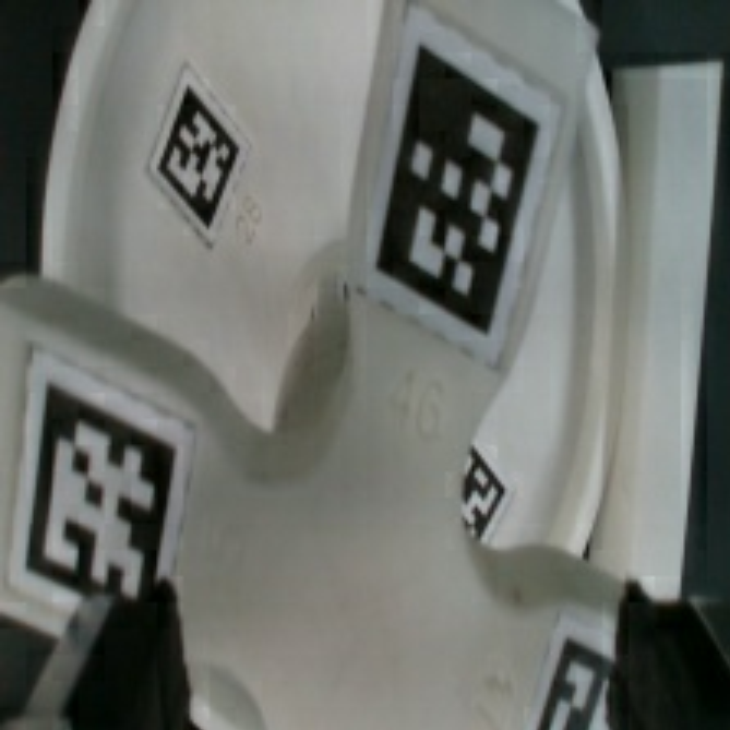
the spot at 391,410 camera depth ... 0.086 m
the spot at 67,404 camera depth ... 0.083 m
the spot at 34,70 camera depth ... 0.176 m
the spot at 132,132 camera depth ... 0.178 m
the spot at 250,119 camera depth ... 0.181 m
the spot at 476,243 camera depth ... 0.082 m
